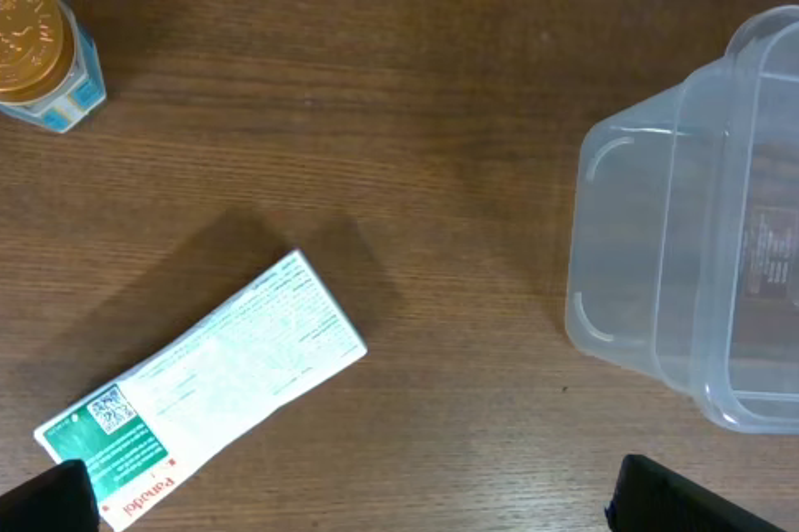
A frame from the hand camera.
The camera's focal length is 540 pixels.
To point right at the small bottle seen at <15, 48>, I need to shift eleven centimetres to the left and seven centimetres up.
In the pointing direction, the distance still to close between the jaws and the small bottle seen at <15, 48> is eleven centimetres.
